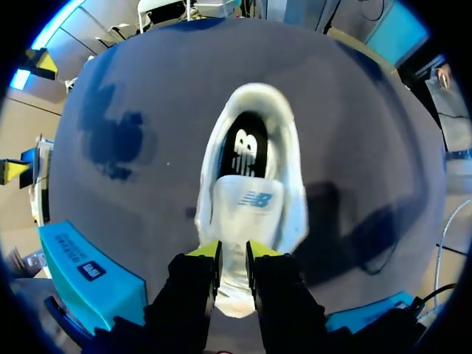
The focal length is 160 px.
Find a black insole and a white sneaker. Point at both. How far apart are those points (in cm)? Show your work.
Black insole: at (245, 149), depth ≈ 17.5 cm
White sneaker: at (251, 197), depth ≈ 12.8 cm
Gap across the image ≈ 4.9 cm
Depth gap = 17.5 − 12.8 = 4.7 cm
Total distance = √(gap across the image² + depth gap²) = √(4.9² + 4.7²) = 6.8 cm
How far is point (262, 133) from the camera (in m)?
0.175
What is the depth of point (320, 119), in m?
0.209
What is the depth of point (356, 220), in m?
0.199
